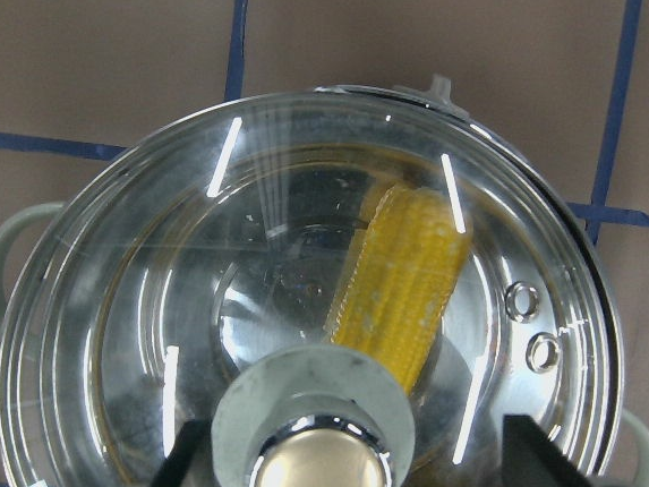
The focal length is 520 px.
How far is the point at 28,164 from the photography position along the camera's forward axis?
331 millimetres

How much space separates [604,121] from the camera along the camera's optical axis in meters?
0.334

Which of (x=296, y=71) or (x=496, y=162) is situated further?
(x=296, y=71)

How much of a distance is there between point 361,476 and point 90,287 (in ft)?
0.462

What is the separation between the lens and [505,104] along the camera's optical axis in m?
0.331

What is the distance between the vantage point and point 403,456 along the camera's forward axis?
6.98 inches

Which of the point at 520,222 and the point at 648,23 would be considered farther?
the point at 648,23

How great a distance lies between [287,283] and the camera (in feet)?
0.878

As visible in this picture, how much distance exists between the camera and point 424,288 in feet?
0.817

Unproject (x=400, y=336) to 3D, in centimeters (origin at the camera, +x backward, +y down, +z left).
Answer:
(-25.3, 4.5, -3.7)

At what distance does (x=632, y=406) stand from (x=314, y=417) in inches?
12.04

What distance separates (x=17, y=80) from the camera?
0.324 metres

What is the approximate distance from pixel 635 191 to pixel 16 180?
1.311 ft

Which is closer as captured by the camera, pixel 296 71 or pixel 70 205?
pixel 70 205

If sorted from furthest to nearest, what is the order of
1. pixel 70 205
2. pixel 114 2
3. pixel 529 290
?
1. pixel 114 2
2. pixel 529 290
3. pixel 70 205

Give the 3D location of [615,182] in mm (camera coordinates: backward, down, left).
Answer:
(-339, -39, -188)

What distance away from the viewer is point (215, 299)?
26.5cm

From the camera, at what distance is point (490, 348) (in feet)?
0.833

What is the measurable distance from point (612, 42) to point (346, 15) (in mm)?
168

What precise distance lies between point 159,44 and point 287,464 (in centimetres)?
27.1

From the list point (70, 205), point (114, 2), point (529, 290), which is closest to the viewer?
point (70, 205)

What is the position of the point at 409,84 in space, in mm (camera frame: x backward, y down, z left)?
(-328, -100, -53)

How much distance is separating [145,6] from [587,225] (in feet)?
1.026
